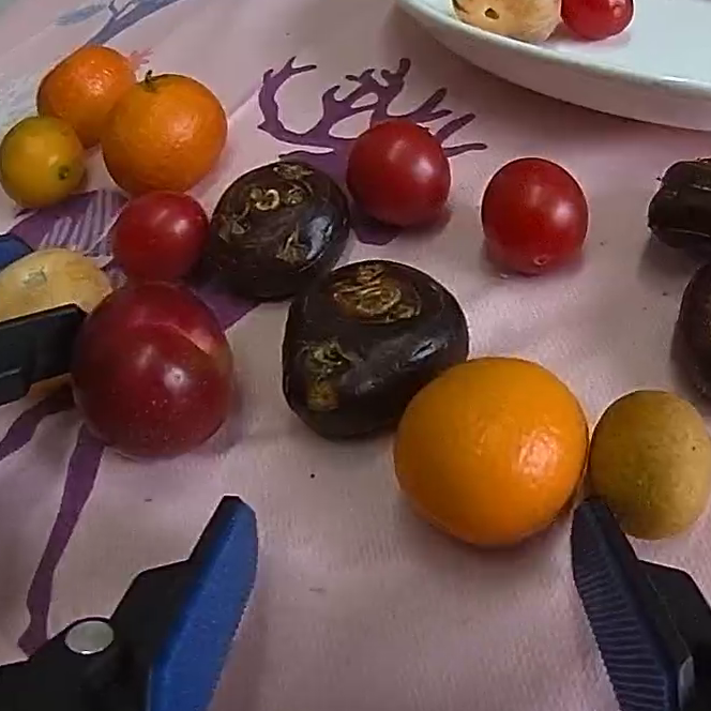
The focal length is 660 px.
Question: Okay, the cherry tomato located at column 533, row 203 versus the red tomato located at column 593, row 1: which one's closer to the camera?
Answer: The cherry tomato.

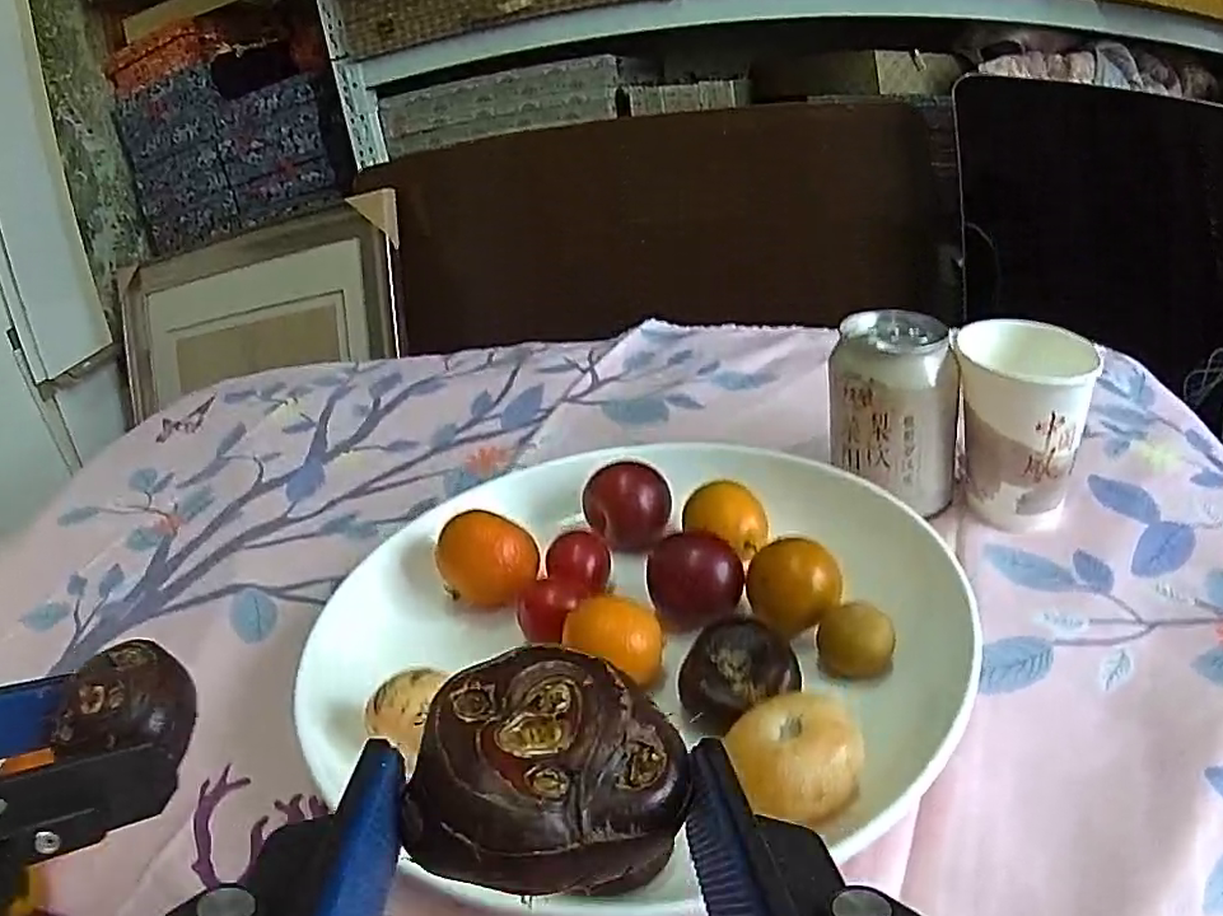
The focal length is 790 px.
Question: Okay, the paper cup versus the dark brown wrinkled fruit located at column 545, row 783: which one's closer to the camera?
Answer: The dark brown wrinkled fruit.

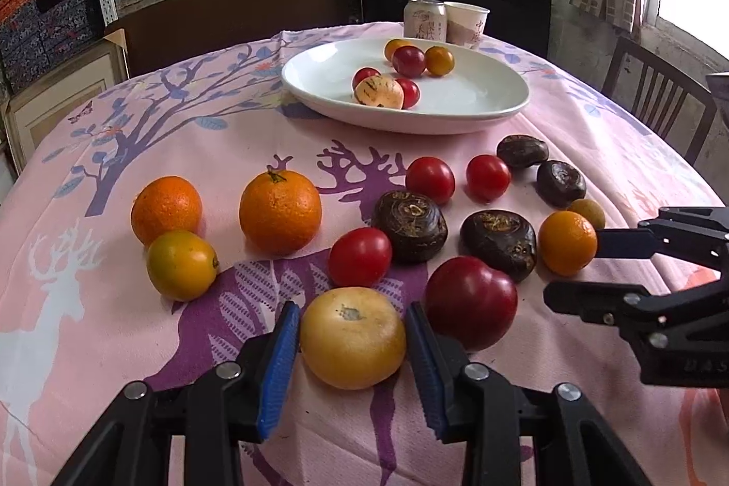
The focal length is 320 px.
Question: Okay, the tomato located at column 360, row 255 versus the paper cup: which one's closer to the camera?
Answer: The tomato.

